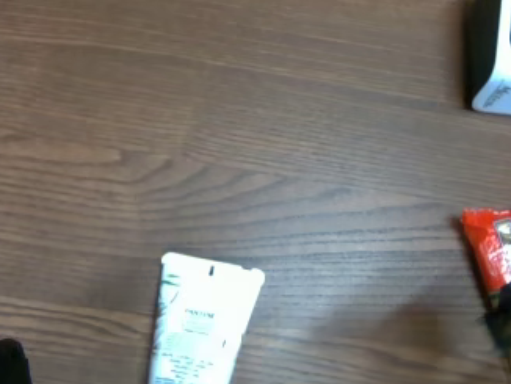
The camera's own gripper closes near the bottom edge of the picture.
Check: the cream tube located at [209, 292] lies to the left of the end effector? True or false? True.
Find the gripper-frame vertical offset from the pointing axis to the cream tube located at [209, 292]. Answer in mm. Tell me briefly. Go 157 mm down.
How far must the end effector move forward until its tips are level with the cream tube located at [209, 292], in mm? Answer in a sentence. The approach-axis offset between the TCP and the cream tube located at [209, 292] is 228 mm.
